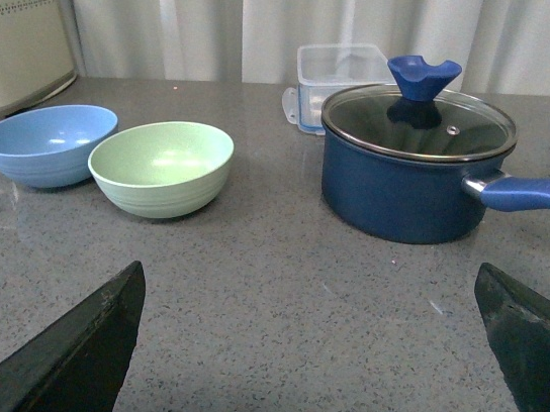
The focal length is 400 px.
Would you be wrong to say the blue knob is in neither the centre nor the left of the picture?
no
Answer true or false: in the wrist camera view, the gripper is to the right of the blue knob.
false
